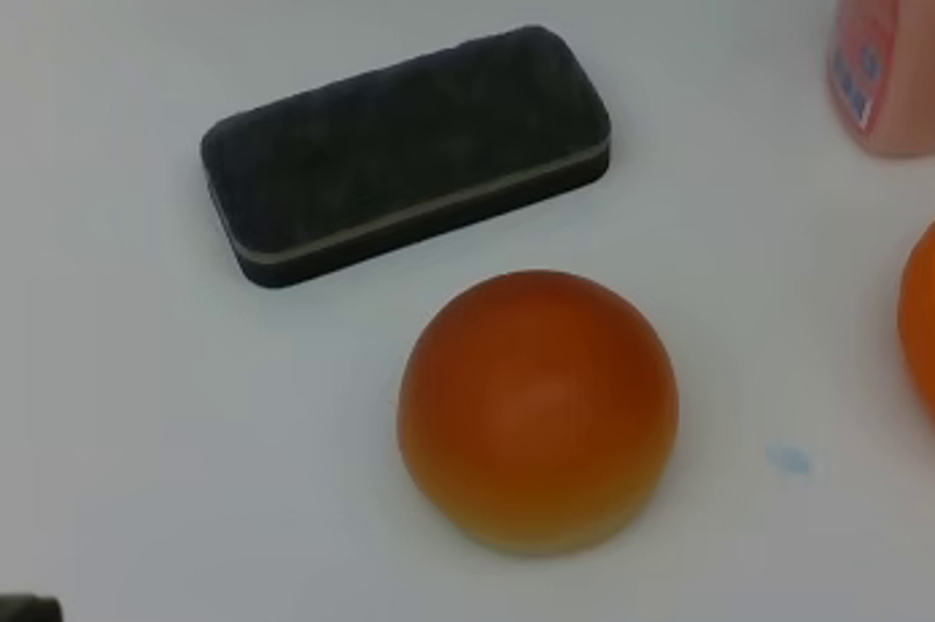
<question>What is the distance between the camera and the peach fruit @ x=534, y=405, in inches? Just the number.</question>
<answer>13.3</answer>
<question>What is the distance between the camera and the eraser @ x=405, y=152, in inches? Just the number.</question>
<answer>16.5</answer>
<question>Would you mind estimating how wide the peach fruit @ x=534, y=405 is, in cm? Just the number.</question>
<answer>6.1</answer>
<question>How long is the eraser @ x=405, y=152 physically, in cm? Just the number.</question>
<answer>10.4</answer>
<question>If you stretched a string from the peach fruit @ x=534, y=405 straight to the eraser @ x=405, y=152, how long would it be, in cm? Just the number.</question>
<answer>10.4</answer>
